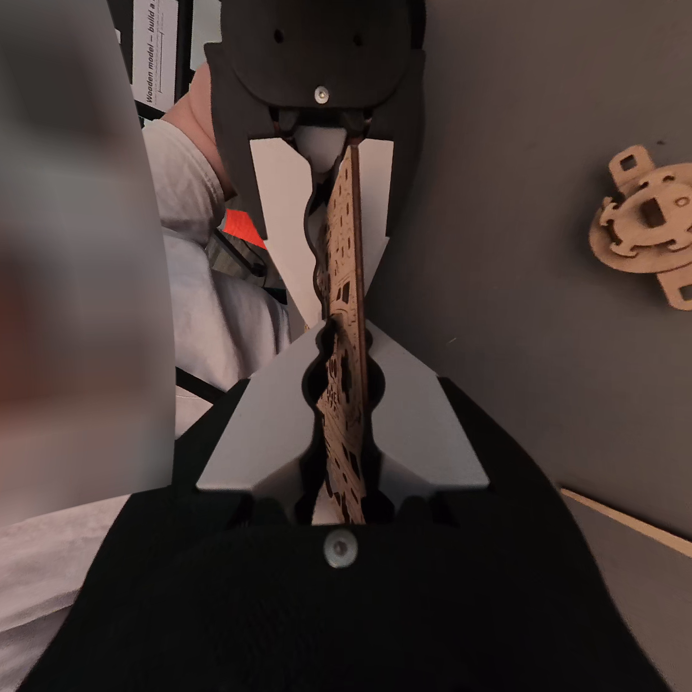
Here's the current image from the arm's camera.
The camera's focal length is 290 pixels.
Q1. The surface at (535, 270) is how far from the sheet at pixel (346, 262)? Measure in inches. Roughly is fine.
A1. 3

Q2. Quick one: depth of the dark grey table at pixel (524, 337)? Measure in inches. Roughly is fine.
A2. 5

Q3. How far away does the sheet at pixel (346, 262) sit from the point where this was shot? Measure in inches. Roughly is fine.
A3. 5

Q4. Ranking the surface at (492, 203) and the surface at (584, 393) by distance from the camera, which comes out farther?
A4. surface at (492, 203)

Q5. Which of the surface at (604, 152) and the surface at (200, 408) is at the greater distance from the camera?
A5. surface at (200, 408)

